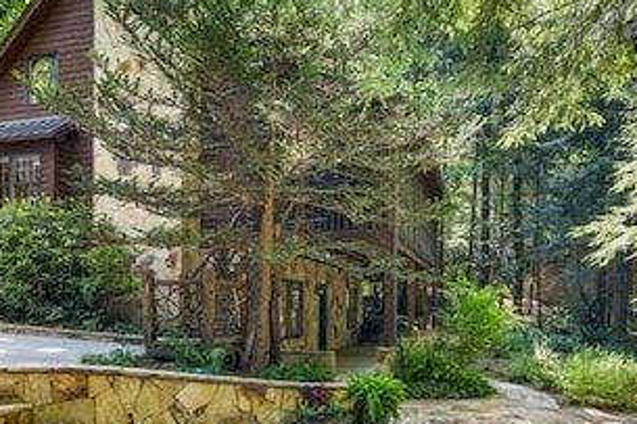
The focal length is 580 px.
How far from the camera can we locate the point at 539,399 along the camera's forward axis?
870 centimetres

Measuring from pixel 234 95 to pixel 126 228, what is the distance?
6.39 meters

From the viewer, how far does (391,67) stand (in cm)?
673

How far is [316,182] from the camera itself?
1047 cm

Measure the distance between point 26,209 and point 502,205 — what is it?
1914cm

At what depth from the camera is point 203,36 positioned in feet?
20.2

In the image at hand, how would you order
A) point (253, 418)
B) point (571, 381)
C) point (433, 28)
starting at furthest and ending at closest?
point (571, 381)
point (253, 418)
point (433, 28)

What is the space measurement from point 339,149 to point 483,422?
12.2ft

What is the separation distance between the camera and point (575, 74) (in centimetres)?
446

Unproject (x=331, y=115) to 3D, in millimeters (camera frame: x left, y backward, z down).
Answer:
(-127, -6225, -949)

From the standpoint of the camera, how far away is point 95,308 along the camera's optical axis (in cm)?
1076

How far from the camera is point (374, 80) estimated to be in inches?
260

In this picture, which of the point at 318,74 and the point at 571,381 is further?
the point at 571,381

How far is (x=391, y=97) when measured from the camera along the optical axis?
7.18m

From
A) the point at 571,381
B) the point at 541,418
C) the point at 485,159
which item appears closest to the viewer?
the point at 541,418

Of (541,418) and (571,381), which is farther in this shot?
(571,381)

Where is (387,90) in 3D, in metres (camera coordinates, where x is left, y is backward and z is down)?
(-0.76, -6.74, -1.29)

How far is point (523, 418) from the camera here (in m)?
7.17

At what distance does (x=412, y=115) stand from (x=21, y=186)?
10.7 m

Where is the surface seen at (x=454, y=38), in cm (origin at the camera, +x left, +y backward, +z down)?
(-96, -438, -120)

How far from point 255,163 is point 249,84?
0.86m

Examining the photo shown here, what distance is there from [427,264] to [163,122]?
12117 mm
